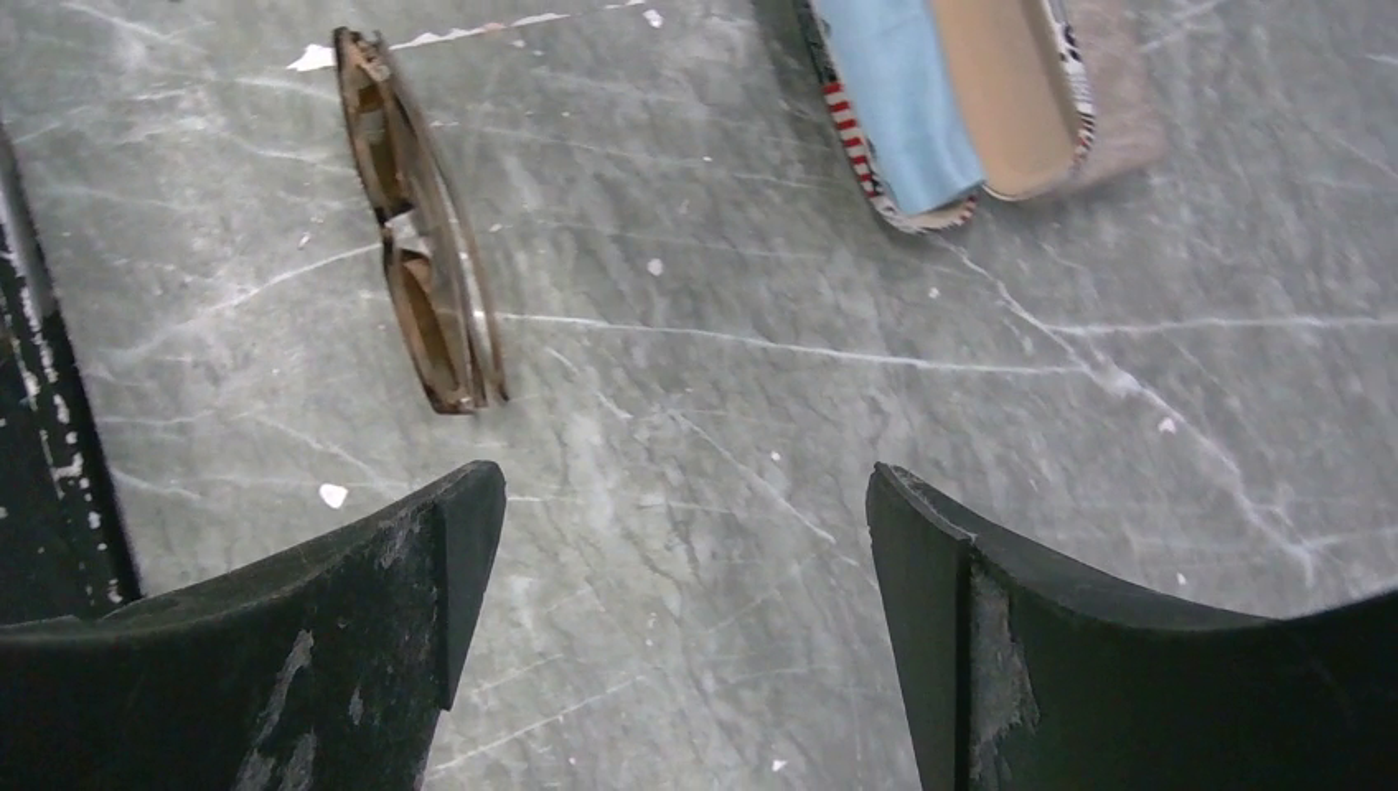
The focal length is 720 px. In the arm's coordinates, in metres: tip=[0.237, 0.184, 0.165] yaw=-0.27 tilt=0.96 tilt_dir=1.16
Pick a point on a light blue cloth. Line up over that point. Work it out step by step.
Light blue cloth: pixel (915, 114)
Going straight down, the gripper lands at: (632, 463)
Gap right in the picture ≈ 0.123 m
Gap up in the picture ≈ 0.154 m
Picture right, in the arm's axes = (cos(yaw), sin(yaw)) = (cos(-0.27), sin(-0.27)) = (0.964, -0.267)
Picture up, in the arm's axes = (-sin(yaw), cos(yaw)) = (0.267, 0.964)
Move = gap right * picture right + gap up * picture up = 0.123 * (0.964, -0.267) + 0.154 * (0.267, 0.964) = (0.160, 0.116) m
New position = tip + move = (0.237, 0.184) + (0.160, 0.116) = (0.397, 0.300) m
Distance to move = sqrt(0.160^2 + 0.116^2) = 0.198 m
Lined up before moving (within 0.02 m)? 0.198 >= 0.02, so no
